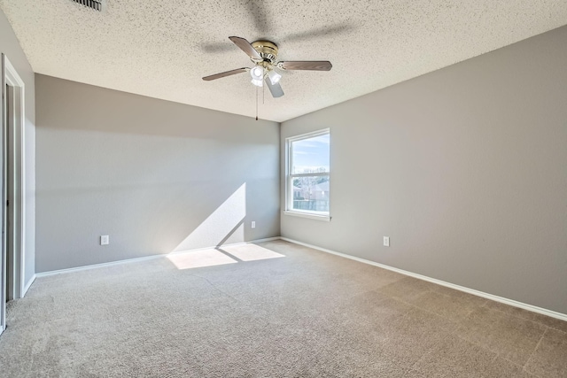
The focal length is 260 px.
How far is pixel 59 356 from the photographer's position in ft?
5.36

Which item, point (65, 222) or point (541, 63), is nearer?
point (541, 63)

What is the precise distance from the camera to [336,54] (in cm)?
258

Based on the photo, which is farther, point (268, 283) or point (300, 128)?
point (300, 128)

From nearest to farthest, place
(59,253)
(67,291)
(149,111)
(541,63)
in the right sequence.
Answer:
(541,63), (67,291), (59,253), (149,111)

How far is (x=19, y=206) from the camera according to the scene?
253 centimetres

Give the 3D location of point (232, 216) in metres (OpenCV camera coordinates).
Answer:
(-0.93, 0.50, 4.66)

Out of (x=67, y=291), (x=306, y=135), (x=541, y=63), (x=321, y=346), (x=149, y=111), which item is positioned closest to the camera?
(x=321, y=346)

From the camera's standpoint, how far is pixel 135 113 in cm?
370

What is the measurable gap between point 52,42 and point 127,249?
8.40 ft

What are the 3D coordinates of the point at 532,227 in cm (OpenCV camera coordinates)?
(221, 34, 226)

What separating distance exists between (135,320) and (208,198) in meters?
2.46

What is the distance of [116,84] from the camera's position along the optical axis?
336 cm

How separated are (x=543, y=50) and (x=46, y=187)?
5.32 metres

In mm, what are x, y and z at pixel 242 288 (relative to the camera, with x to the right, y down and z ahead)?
(-443, 1066, 2750)

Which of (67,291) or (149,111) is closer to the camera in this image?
(67,291)

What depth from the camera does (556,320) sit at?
208 centimetres

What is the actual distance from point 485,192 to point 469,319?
122 cm

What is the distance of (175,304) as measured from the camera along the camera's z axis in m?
2.36

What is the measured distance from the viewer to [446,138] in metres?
2.82

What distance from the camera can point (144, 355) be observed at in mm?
1649

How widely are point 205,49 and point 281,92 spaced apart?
842 millimetres

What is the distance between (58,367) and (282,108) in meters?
3.93
